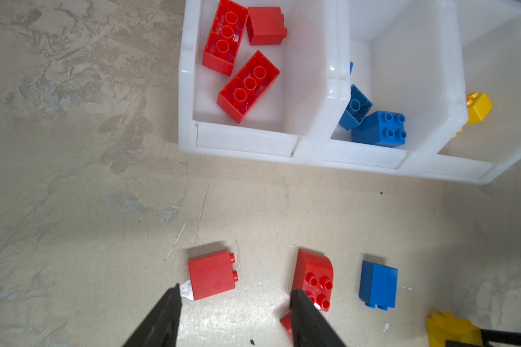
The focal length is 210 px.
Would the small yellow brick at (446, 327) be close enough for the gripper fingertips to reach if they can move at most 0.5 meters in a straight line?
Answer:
Yes
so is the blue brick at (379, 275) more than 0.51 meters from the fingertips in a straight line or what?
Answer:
No
